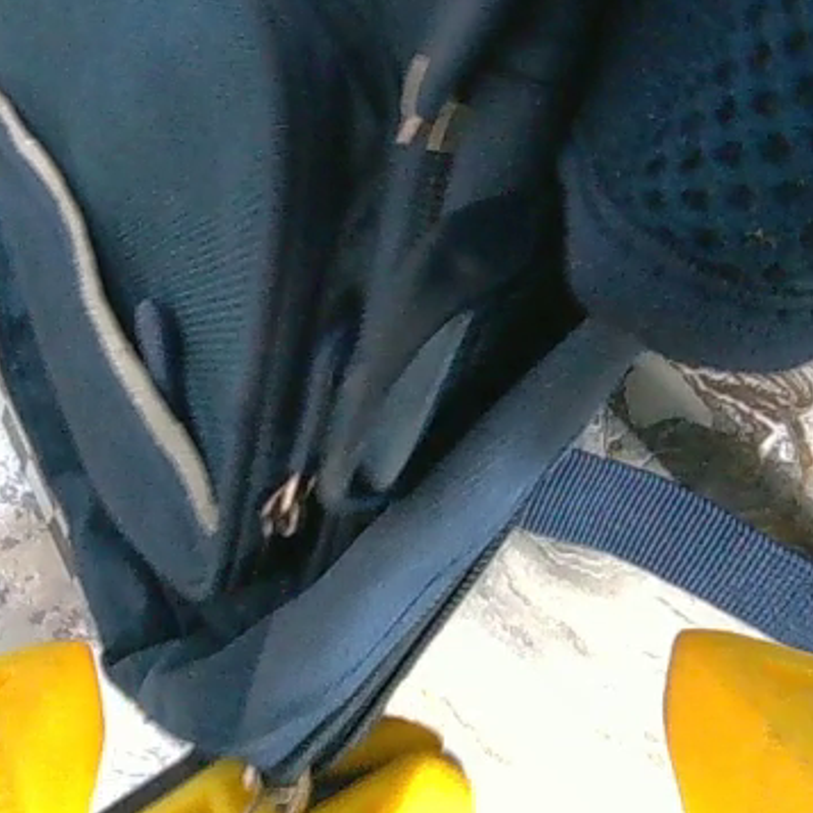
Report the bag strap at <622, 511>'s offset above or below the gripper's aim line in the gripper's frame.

4.5 centimeters down

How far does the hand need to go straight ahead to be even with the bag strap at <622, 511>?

About 9.1 centimeters

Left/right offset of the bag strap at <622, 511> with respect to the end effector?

5.4 centimeters right

